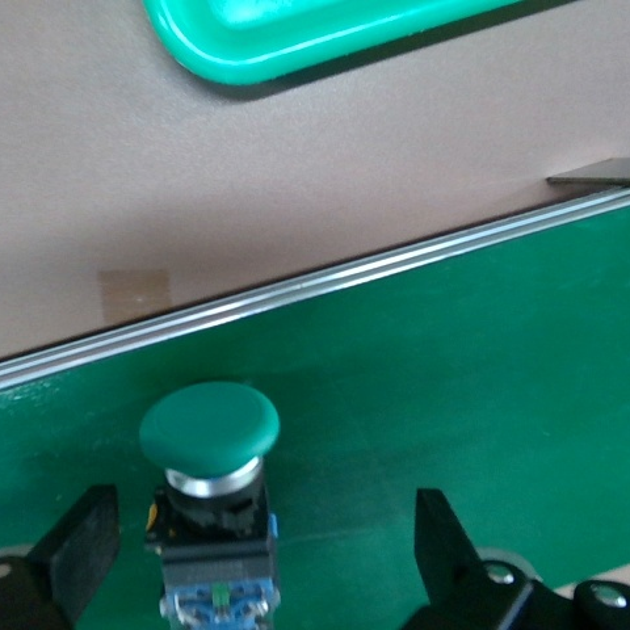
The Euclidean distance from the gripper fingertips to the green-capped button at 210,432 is 39 millimeters.
